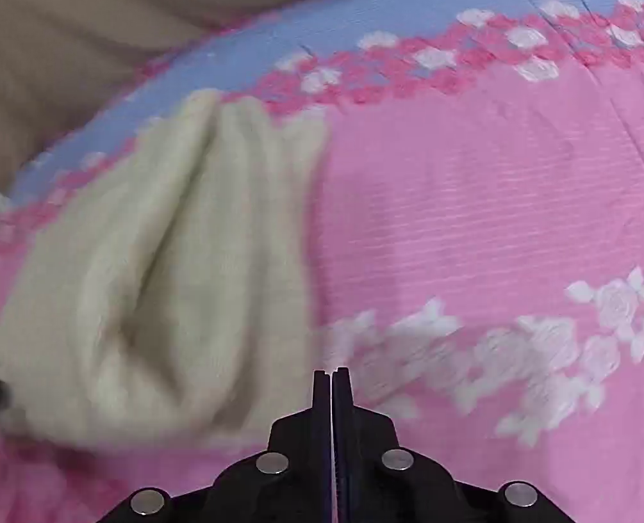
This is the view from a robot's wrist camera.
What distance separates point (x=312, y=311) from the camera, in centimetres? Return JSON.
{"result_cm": 21.6}
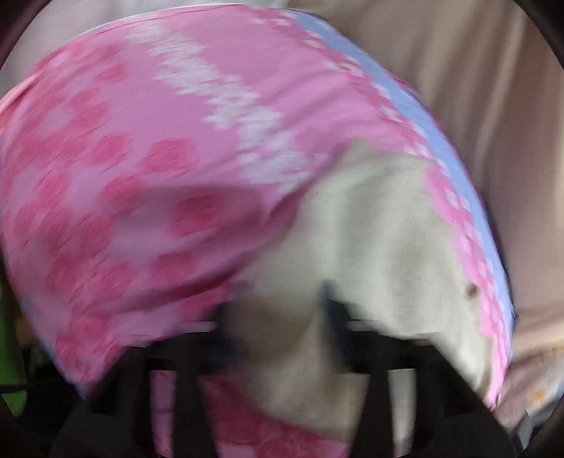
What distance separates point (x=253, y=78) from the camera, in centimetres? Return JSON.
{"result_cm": 19.0}
